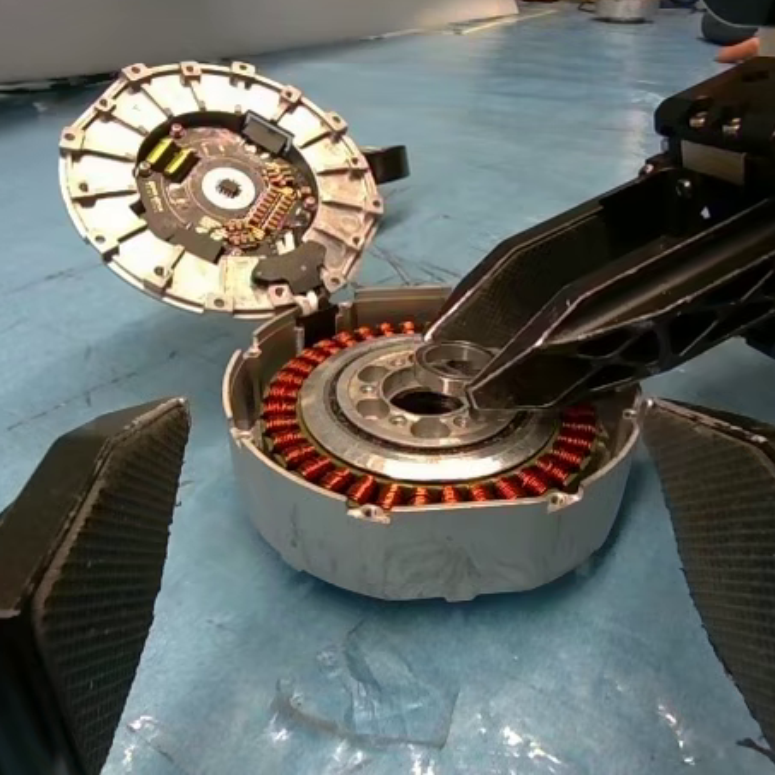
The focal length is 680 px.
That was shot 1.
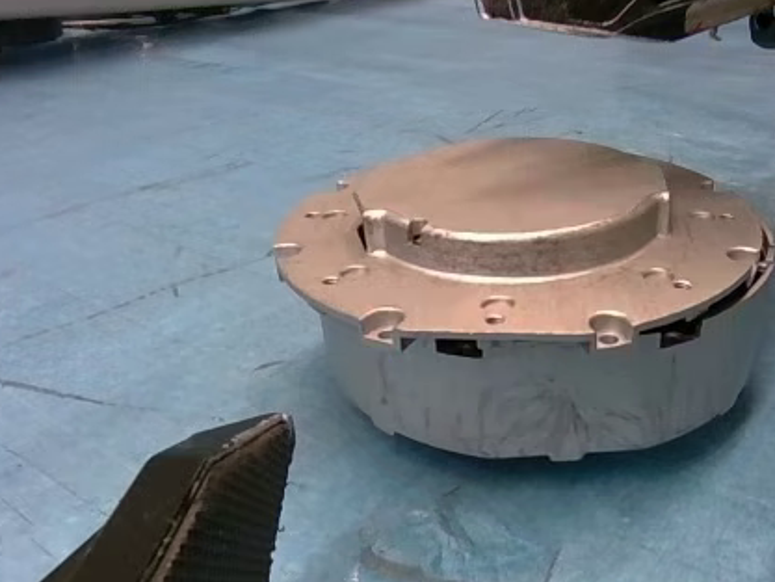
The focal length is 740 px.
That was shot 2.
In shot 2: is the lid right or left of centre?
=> right
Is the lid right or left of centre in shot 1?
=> left
